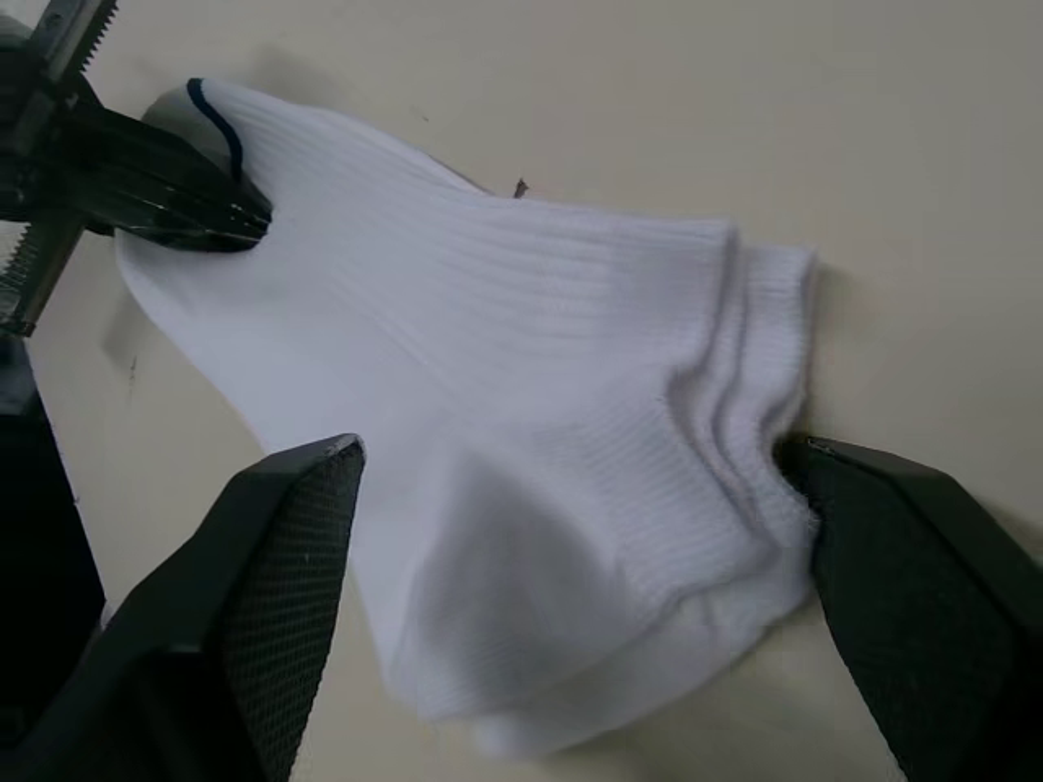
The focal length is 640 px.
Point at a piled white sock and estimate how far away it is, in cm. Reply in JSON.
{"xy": [580, 522], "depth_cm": 10.1}
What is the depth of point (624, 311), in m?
0.110
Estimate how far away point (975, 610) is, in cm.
6.1
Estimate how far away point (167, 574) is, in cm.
6.2
